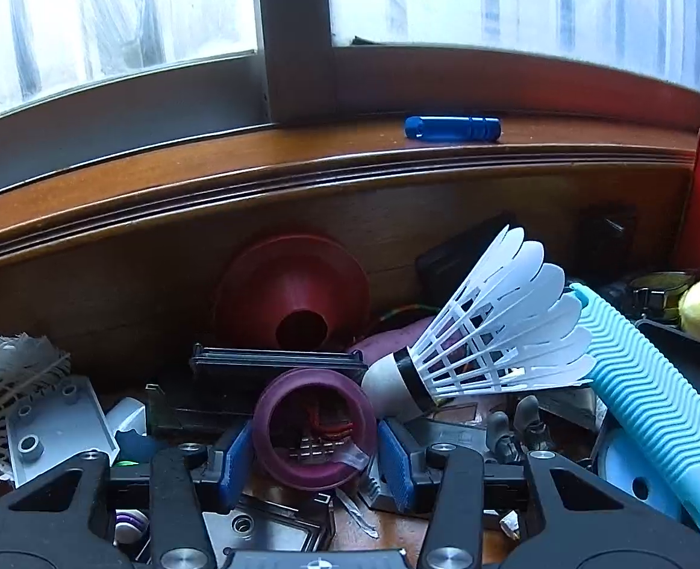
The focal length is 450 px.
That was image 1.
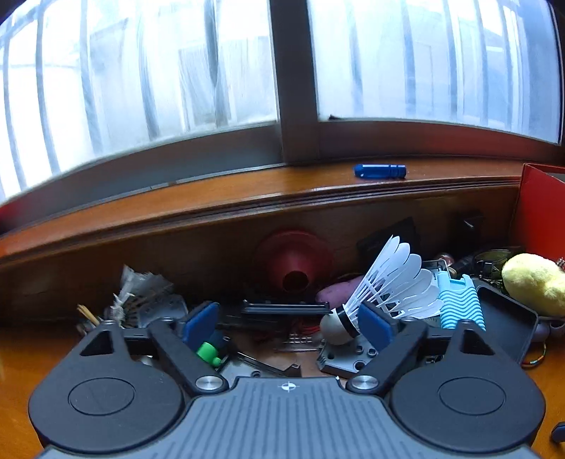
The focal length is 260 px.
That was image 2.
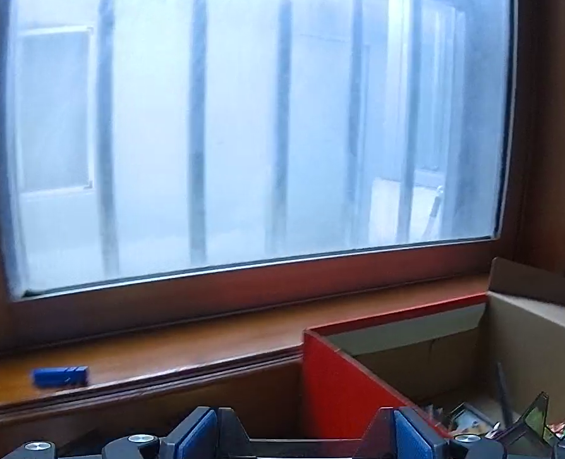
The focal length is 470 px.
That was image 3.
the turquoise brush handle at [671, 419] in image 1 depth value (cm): 12.8
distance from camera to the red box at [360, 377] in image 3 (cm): 32.7
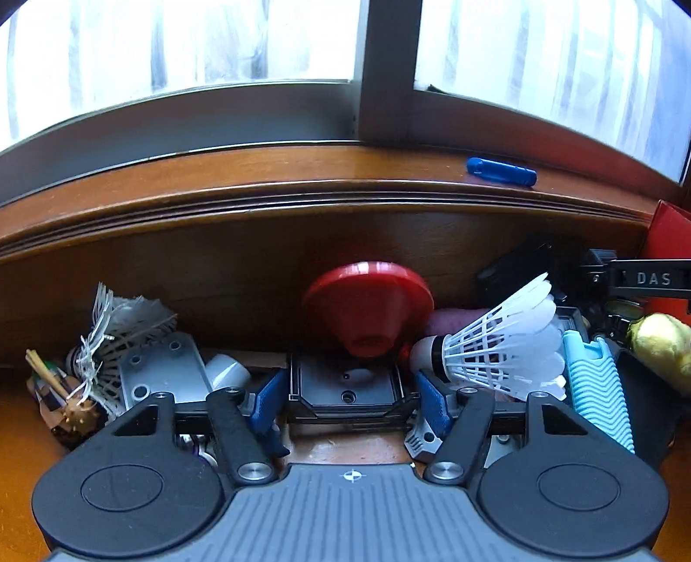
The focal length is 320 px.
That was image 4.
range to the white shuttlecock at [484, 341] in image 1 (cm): 15.7
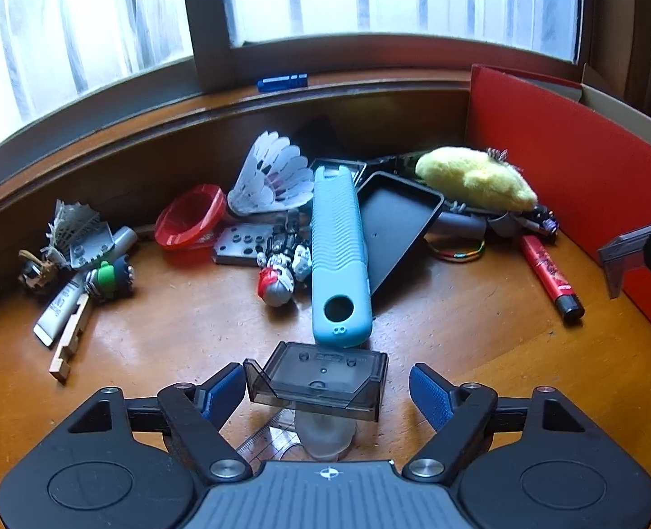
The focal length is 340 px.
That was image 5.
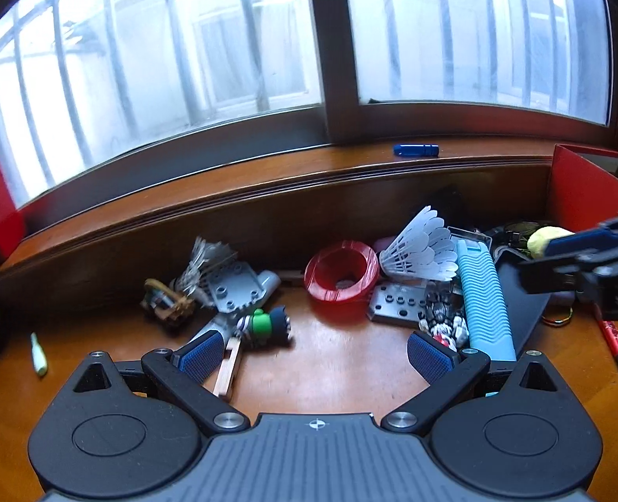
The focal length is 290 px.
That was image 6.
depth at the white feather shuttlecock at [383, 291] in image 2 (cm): 16.8
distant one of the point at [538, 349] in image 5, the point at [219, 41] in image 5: point at [219, 41] in image 5
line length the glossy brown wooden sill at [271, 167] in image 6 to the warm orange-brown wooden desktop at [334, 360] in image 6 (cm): 20.9
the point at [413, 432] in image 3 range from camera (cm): 11.0
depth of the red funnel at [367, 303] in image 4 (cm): 14.8
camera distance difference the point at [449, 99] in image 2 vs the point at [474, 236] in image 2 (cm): 17.8
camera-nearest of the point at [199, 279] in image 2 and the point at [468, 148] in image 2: point at [199, 279] in image 2
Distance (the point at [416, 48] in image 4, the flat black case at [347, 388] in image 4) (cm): 24.1
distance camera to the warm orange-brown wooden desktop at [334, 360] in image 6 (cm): 22.1
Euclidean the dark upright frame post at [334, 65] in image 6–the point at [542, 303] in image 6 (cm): 33.0
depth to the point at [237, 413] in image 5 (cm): 16.4
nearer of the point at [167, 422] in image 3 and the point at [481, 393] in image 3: point at [167, 422] in image 3
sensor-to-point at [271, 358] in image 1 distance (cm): 15.6
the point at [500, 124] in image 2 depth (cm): 45.9
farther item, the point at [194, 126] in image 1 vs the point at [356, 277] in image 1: point at [194, 126] in image 1
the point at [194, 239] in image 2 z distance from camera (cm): 20.8
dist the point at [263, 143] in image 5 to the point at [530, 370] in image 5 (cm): 24.4
